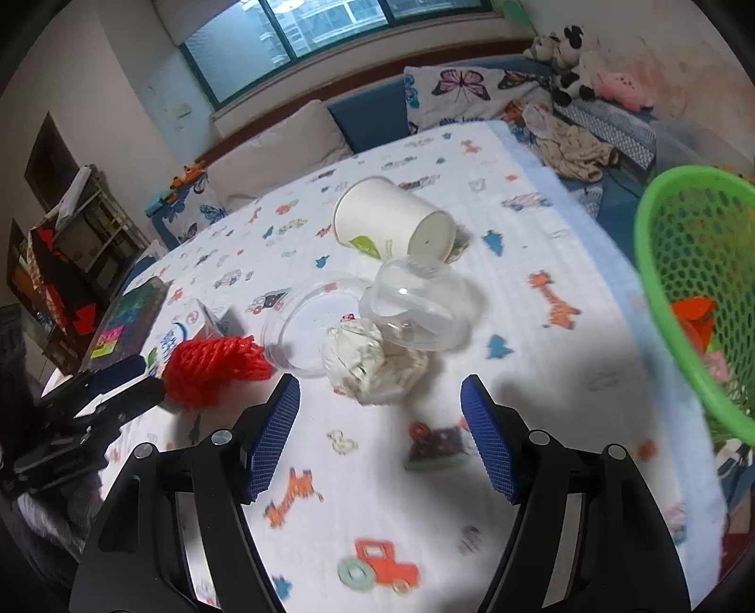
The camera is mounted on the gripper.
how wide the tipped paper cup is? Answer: approximately 6.0 centimetres
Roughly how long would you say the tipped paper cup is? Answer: approximately 10.2 centimetres
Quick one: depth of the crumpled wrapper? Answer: approximately 13.5 centimetres
